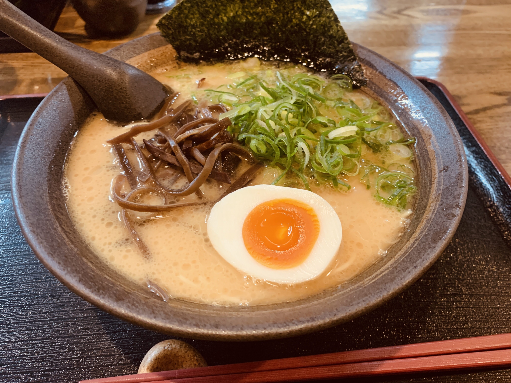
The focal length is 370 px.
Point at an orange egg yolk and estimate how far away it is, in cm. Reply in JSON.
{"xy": [281, 232], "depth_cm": 15.4}
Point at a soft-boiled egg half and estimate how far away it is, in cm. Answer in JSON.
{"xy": [276, 233], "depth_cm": 15.3}
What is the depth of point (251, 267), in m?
0.150
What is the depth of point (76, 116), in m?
0.196
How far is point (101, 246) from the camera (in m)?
0.157
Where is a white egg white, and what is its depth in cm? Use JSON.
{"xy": [235, 244], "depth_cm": 15.5}
